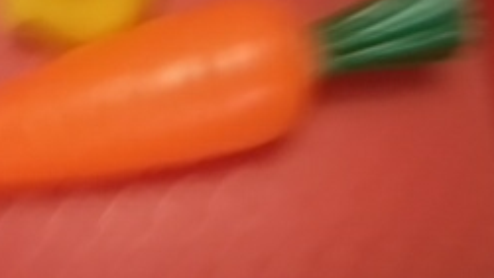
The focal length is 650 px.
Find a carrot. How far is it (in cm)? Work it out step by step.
Pixel: (213, 79)
Edges: (133, 30), (167, 166)
Apparent size = √((167 − 133)² + (166 − 30)²) = 140 px
Actual size ≈ 2.8 cm
Depth = focal length × actual size / apparent size = 650 × 2.8 / 140 = 13.0 cm
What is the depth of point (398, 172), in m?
0.15
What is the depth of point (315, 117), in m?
0.15
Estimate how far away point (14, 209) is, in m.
0.14
